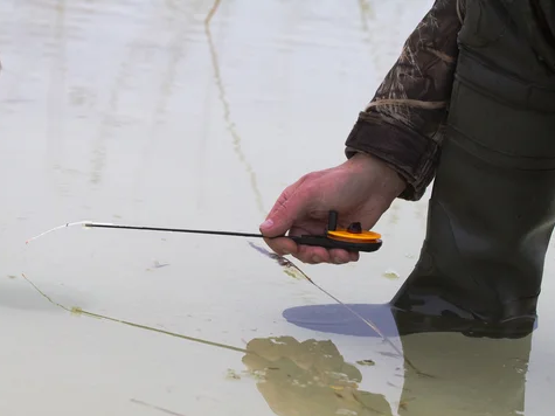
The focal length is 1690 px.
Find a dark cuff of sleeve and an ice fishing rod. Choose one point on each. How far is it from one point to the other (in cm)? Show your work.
Dark cuff of sleeve: at (395, 151), depth ≈ 199.4 cm
Ice fishing rod: at (328, 238), depth ≈ 191.9 cm
Gap in the image plane ≈ 13.1 cm
Depth gap = 199.4 - 191.9 = 7.5 cm
Straight-line distance = √(gap in the image plane² + depth gap²) = √(13.1² + 7.5²) = 15.1 cm
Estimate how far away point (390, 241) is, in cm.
230.3
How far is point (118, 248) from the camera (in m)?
2.134
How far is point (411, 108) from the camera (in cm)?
200.2
